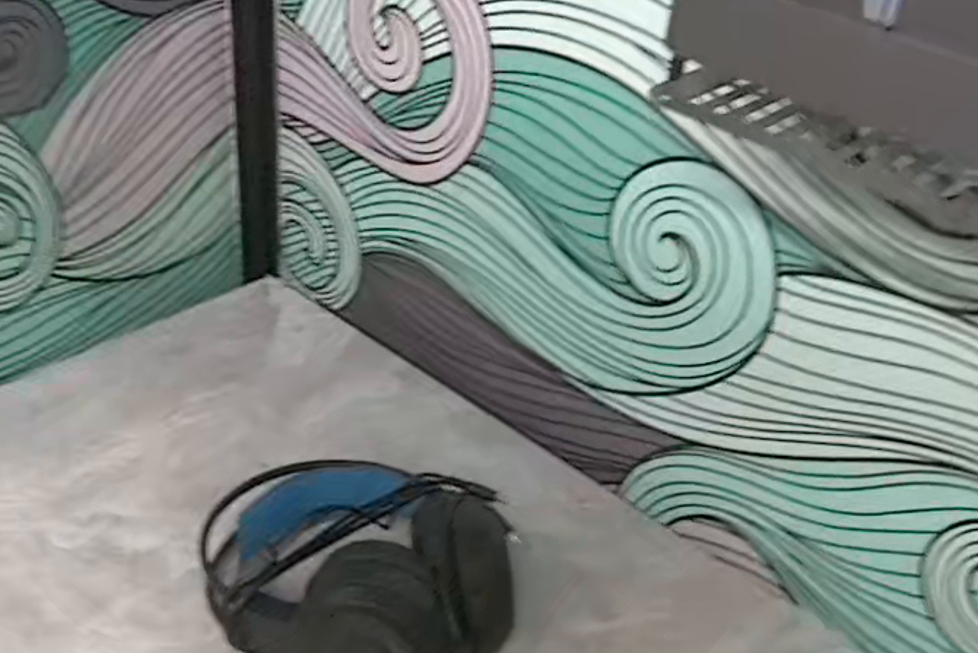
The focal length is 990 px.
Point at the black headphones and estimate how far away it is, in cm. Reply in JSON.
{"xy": [402, 615], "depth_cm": 54.9}
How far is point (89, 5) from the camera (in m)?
0.79
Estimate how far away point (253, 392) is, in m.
0.85
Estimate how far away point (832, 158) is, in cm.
44.8
